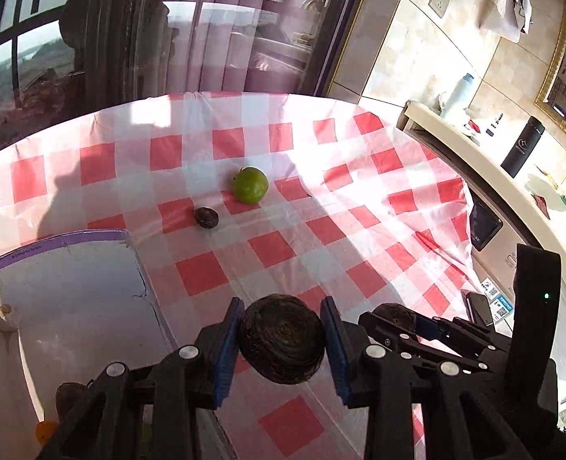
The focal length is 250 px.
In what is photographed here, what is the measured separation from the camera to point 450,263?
457mm

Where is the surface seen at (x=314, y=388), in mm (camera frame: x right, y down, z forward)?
(36, 179, 245)

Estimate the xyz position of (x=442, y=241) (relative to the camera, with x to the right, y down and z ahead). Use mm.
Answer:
(337, 21, 457)

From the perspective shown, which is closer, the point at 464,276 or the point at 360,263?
the point at 360,263

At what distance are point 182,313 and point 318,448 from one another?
0.221m

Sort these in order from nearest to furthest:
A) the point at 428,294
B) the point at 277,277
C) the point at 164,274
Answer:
1. the point at 164,274
2. the point at 277,277
3. the point at 428,294

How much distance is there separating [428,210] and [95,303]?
0.590 m

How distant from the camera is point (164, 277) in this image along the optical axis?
0.964 ft

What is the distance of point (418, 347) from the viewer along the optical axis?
12.7 cm

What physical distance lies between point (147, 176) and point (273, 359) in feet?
1.138

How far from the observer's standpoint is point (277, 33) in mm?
516

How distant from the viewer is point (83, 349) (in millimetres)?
196

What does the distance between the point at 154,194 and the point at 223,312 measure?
20.6cm

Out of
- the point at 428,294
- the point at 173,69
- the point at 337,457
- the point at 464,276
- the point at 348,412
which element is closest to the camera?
the point at 337,457

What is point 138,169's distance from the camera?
32.5 centimetres

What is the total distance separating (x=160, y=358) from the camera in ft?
0.735

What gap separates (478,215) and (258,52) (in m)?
0.696

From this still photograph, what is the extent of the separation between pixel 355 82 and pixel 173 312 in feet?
1.970

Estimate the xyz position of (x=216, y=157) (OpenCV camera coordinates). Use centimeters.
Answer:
(-11.2, -12.4, 40.6)

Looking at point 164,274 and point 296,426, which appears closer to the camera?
point 296,426

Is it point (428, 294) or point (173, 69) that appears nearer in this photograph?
point (428, 294)

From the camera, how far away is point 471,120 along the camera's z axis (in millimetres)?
708

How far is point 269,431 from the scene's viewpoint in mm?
200
